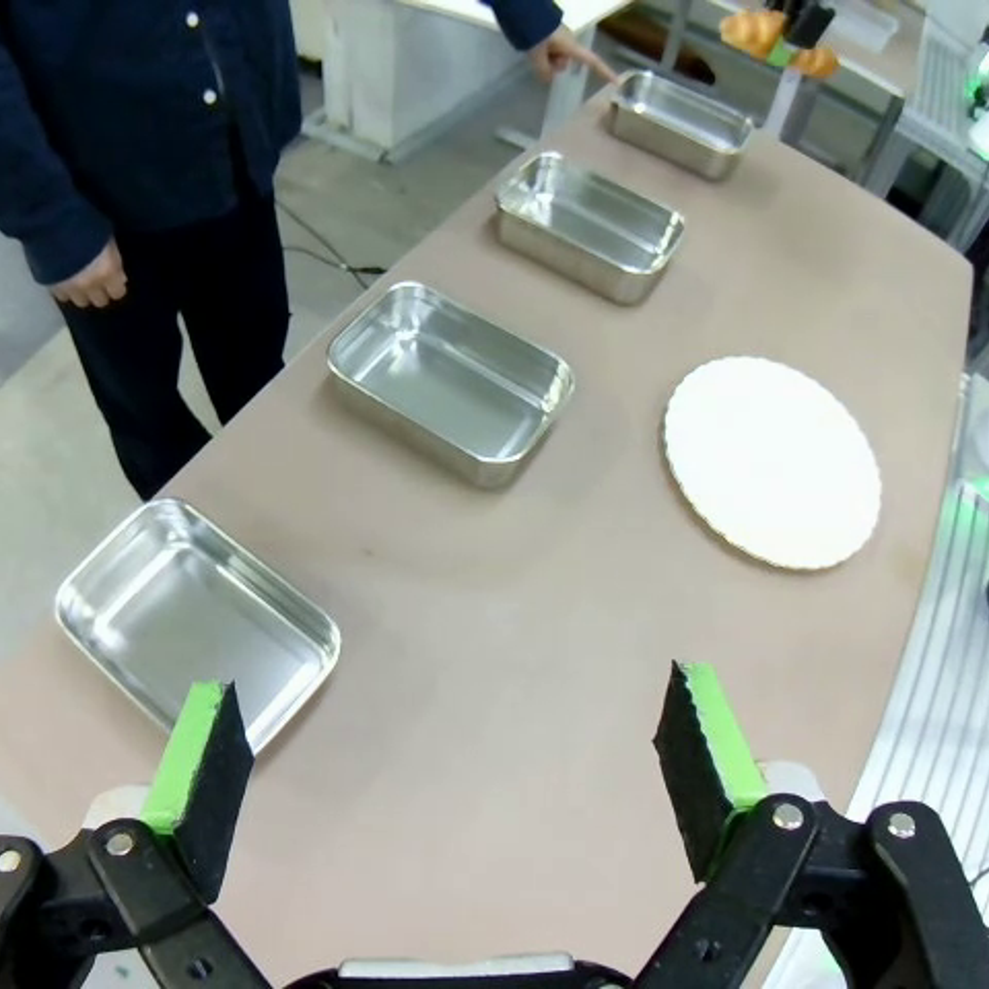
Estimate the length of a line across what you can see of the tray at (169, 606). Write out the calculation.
Real size: about 12.8 cm
Edge pixels: (133, 700), (256, 561)
Apparent size = sqrt((256 - 133)^2 + (700 - 561)^2) = 186 px
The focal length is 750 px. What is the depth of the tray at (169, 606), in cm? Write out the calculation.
Depth = focal length * real size / apparent size = 750 * 12.8 / 186 = 51.6 cm
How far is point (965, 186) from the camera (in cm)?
187.2
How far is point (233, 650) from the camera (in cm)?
51.8
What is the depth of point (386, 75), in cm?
197.1
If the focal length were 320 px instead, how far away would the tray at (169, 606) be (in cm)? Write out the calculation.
Depth = focal length * real size / apparent size = 320 * 12.8 / 186 = 22.0 cm
